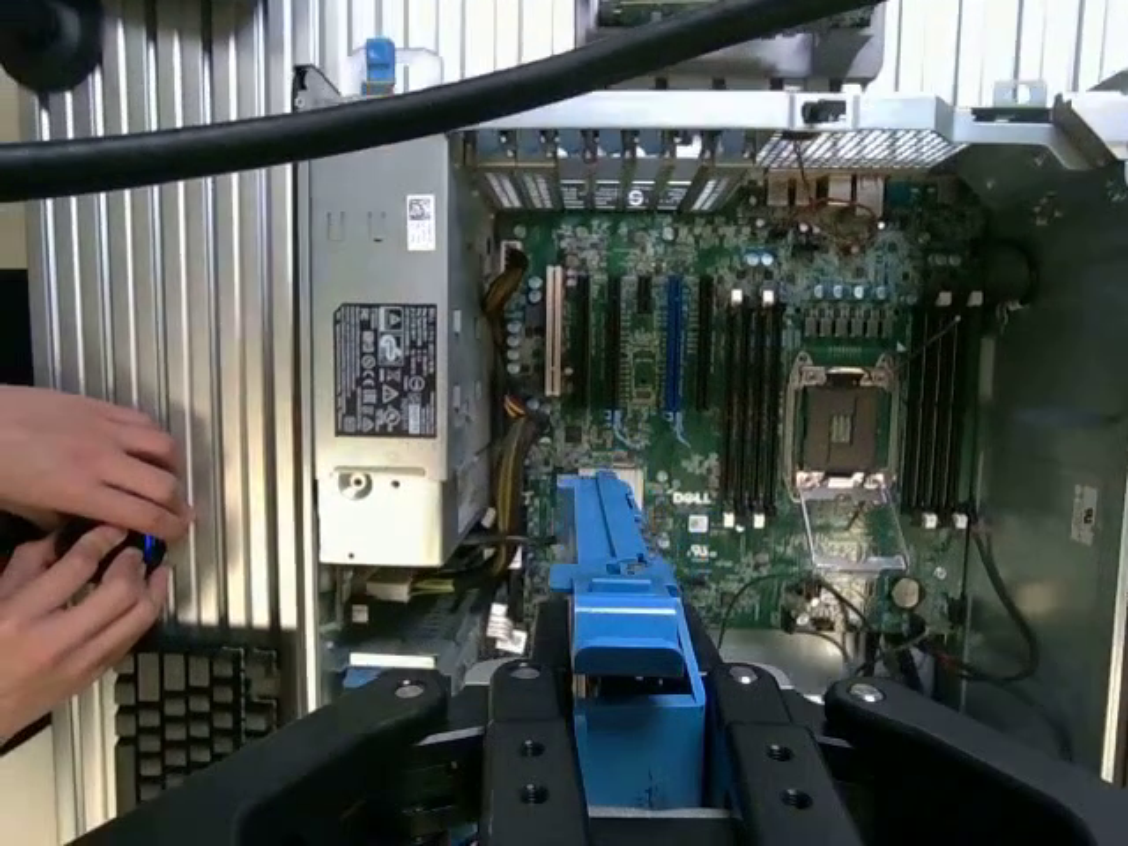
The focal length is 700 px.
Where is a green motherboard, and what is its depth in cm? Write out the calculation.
Location: (776, 404)
Edge pixels: (739, 199), (762, 627)
Apparent size = √((762 − 739)² + (627 − 199)²) = 429 px
Physical size ≈ 29.8 cm
Depth = focal length × physical size / apparent size = 700 × 29.8 / 429 = 48.6 cm
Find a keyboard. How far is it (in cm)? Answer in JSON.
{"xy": [185, 695], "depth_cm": 50.5}
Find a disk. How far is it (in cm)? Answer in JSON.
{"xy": [617, 564], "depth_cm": 14.8}
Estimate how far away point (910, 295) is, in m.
0.460
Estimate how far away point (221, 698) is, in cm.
49.6
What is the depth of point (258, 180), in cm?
49.0
